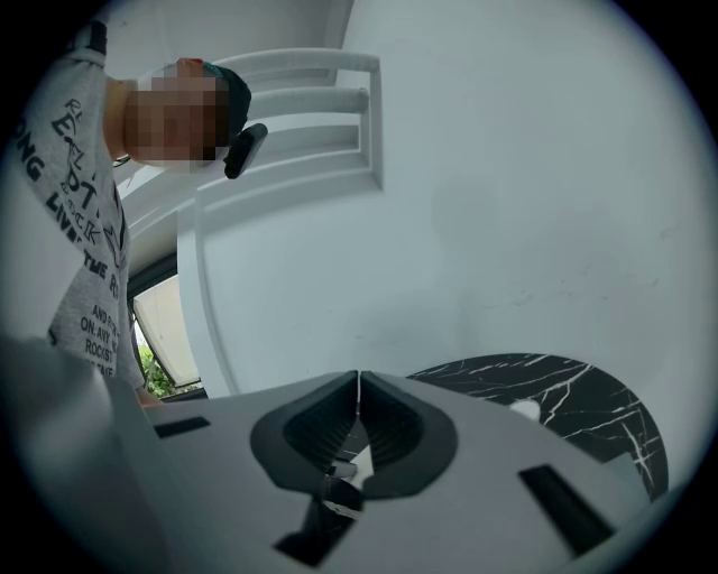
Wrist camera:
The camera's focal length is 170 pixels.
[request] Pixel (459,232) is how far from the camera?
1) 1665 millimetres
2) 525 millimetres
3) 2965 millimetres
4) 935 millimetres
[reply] 2) 525 millimetres
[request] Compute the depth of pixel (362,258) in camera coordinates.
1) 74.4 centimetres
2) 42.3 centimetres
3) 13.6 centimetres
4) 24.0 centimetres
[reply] 1) 74.4 centimetres
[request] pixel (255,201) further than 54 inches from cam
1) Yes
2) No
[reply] 2) No
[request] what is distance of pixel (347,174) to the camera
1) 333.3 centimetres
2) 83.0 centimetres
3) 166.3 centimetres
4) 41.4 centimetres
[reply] 2) 83.0 centimetres
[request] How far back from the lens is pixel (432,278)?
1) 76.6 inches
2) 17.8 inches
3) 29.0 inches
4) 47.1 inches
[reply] 3) 29.0 inches
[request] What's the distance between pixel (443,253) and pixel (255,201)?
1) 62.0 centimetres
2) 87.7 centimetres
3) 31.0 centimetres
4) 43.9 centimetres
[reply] 2) 87.7 centimetres
